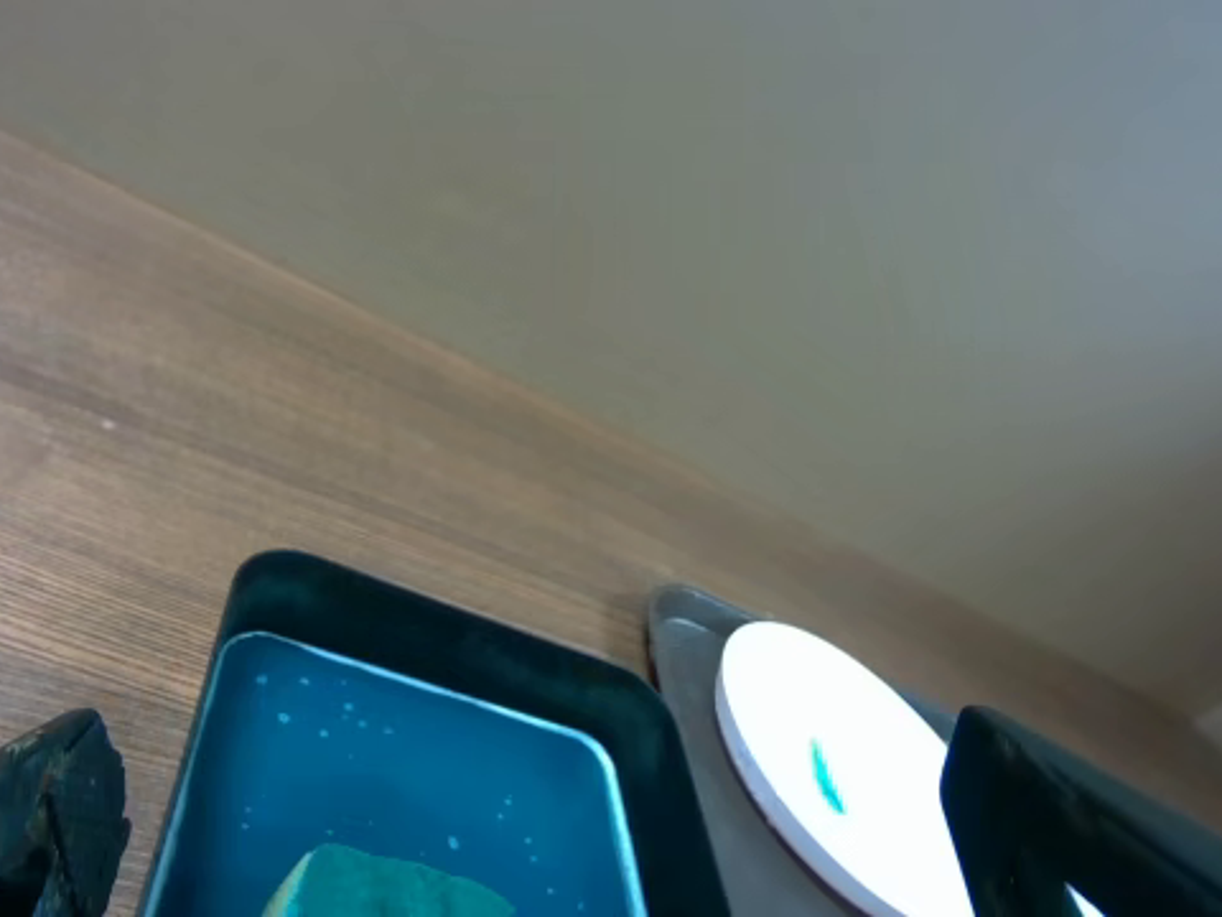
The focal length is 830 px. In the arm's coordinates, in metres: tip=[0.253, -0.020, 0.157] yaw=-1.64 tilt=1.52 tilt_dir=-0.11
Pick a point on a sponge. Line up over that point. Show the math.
Sponge: at (347, 874)
Going straight down, the gripper lands: below the picture
Error right in the picture: about 0.026 m
Error up in the picture: about 0.073 m
Picture right, in the arm's axes = (cos(yaw), sin(yaw)) = (cos(-1.64), sin(-1.64)) = (-0.069, -0.998)
Picture up, in the arm's axes = (-sin(yaw), cos(yaw)) = (0.998, -0.069)
Move = error right * picture right + error up * picture up = 0.026 * (-0.069, -0.998) + 0.073 * (0.998, -0.069) = (0.071, -0.031) m
Goal = tip + move = (0.253, -0.020) + (0.071, -0.031) = (0.324, -0.051) m
Length of the move = sqrt(0.071^2 + (-0.031)^2) = 0.077 m
Lined up already (within 0.02 m)? 0.077 >= 0.02, so no
